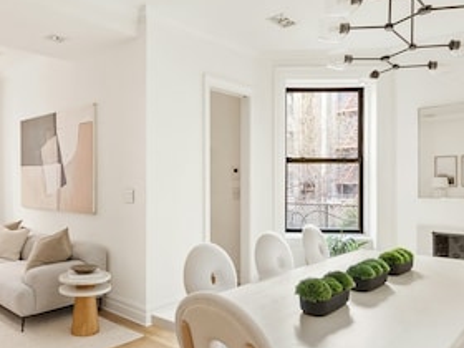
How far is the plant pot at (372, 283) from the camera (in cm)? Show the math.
Opposite edges: (352, 280), (387, 277)
Real size ≈ 17.2 cm
Size in pixels = √((387 − 352)² + (280 − 277)²) = 35 px
Focal length ≈ 410 px
Depth = focal length × real size ÷ size in pixels = 410 × 17.2 ÷ 35 = 201.5 cm
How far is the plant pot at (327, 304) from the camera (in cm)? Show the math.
Opposite edges: (299, 307), (348, 299)
Real size ≈ 20.0 cm
Size in pixels = √((348 − 299)² + (307 − 299)²) = 50 px
Depth = focal length × real size ÷ size in pixels = 410 × 20.0 ÷ 50 = 164.0 cm
